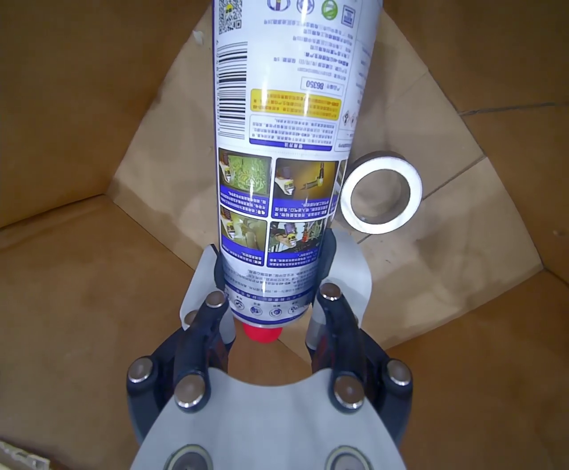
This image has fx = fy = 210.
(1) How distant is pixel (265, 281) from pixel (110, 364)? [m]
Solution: 0.10
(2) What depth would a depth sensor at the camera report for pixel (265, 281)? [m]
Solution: 0.11
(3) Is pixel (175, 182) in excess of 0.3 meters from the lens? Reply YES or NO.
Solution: NO
